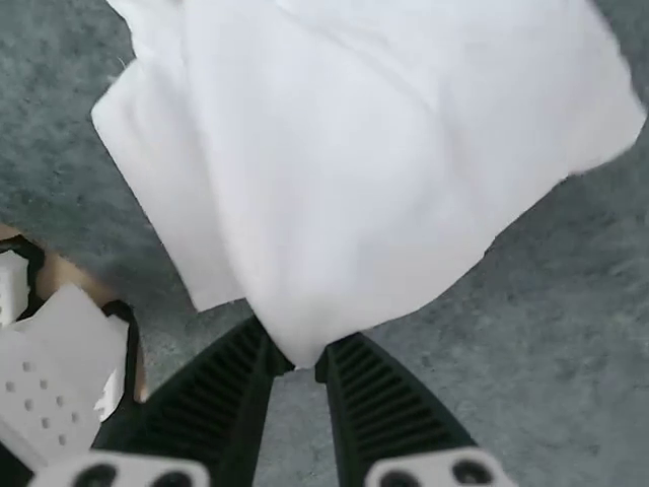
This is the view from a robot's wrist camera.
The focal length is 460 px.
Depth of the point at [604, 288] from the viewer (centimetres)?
26.4 centimetres
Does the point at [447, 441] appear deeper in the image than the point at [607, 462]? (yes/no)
no
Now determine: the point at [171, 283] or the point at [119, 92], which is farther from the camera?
the point at [171, 283]
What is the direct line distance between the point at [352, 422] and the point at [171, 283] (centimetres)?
17.0 centimetres
